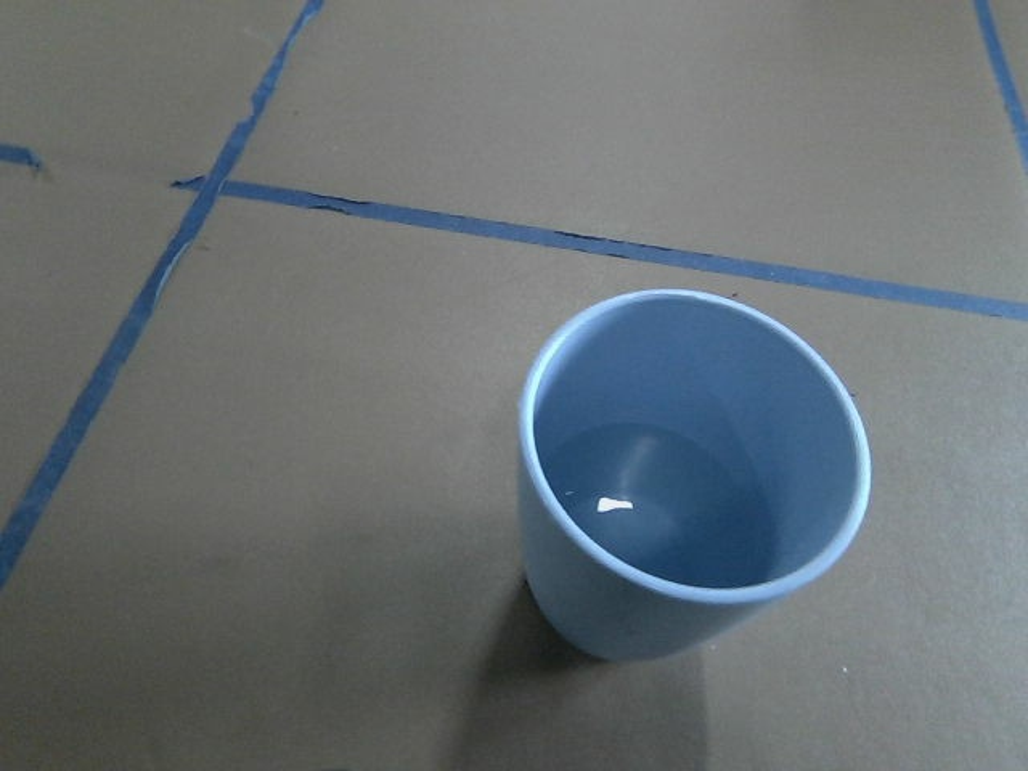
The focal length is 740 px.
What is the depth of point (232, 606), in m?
0.24
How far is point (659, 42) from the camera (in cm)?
42.4
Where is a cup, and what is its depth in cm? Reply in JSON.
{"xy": [694, 485], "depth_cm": 23.4}
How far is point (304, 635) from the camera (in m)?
0.23
